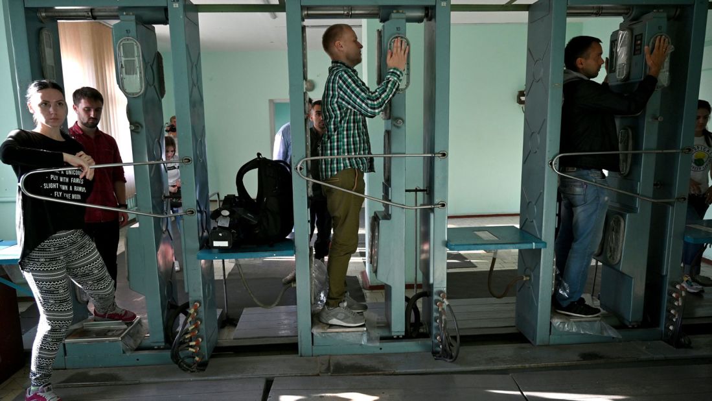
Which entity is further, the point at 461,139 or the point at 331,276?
the point at 461,139

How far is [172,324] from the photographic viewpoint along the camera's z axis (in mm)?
3158

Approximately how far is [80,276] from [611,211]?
3502 millimetres

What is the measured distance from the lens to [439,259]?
3.13 m

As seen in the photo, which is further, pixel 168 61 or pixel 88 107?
pixel 168 61

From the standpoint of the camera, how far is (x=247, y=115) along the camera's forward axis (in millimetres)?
10875

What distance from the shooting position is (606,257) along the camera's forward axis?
11.6 feet

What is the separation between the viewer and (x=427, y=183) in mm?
3248

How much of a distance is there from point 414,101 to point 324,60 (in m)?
6.41

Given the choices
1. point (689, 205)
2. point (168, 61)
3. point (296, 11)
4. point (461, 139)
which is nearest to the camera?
point (296, 11)

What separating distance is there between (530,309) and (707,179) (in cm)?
220

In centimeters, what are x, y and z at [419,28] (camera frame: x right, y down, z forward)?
(63, -171, 487)

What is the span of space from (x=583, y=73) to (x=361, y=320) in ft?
7.13

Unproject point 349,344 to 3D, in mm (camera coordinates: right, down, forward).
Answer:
(-42, 935, 3195)

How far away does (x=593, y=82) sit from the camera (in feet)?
10.0

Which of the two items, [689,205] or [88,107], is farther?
[689,205]

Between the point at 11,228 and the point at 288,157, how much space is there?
2905 millimetres

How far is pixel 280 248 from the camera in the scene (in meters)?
3.01

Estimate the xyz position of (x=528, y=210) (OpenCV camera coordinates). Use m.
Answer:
(1.20, 0.07, 3.40)

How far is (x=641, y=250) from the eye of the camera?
3.37 meters

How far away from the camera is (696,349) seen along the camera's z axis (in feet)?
10.6

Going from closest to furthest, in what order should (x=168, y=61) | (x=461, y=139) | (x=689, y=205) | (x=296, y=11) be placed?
(x=296, y=11) → (x=689, y=205) → (x=461, y=139) → (x=168, y=61)

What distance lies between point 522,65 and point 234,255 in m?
7.00
